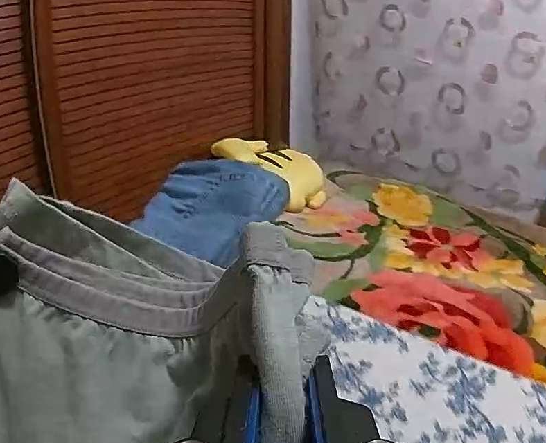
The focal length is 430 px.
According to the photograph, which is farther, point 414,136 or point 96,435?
point 414,136

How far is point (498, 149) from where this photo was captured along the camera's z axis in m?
1.83

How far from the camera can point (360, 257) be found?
1049mm

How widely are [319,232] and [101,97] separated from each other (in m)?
0.64

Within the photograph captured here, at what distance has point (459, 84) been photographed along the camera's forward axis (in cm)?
184.4

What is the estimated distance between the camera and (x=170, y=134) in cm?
110.4

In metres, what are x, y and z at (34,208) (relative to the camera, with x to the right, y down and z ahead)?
(-0.126, -0.010, 0.208)

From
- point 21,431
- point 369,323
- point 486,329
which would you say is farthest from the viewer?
point 486,329

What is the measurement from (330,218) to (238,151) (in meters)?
0.32

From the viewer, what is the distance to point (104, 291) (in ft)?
0.64

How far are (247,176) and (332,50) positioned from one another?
1941 mm

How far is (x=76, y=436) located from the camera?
16.0 cm

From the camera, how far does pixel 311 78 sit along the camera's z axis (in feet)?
7.59

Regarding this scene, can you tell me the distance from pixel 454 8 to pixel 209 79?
1301mm

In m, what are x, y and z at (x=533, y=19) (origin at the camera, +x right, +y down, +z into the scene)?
(1.132, -0.928, 1.529)

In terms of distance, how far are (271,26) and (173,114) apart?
485 mm

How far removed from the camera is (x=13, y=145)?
0.77 meters

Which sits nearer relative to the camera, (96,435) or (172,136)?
(96,435)

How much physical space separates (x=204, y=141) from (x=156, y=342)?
1074 mm

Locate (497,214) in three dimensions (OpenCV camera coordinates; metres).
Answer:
(0.748, -0.036, 1.330)

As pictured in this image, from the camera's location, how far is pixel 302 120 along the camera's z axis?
2.41 meters

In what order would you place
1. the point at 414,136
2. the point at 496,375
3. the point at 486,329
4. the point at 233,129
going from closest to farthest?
the point at 496,375 → the point at 486,329 → the point at 233,129 → the point at 414,136

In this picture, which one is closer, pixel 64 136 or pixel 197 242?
pixel 197 242
